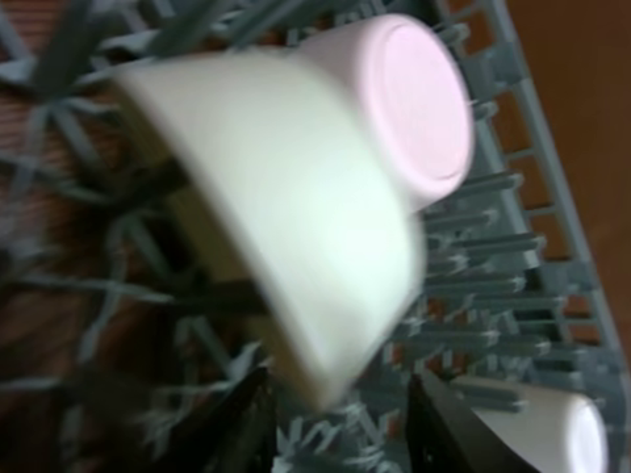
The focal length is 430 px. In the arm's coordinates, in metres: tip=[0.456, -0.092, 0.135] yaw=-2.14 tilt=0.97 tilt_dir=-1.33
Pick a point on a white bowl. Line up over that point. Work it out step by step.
White bowl: pixel (196, 97)
Spot straight below the gripper: (130, 356)
Gap right in the picture: about -0.023 m (measured parallel to the ground, though from here the point appears right of the landing spot)
Gap up in the picture: about 0.077 m
Picture right, in the arm's axes = (cos(yaw), sin(yaw)) = (cos(-2.14), sin(-2.14)) = (-0.539, -0.842)
Picture up, in the arm's axes = (-sin(yaw), cos(yaw)) = (0.842, -0.539)
Move = gap right * picture right + gap up * picture up = -0.023 * (-0.539, -0.842) + 0.077 * (0.842, -0.539) = (0.077, -0.022) m
New position = tip + move = (0.456, -0.092) + (0.077, -0.022) = (0.533, -0.114) m
Length of the move = sqrt(0.077^2 + (-0.022)^2) = 0.080 m
Lined up to begin with (within 0.02 m)? 0.080 >= 0.02, so no
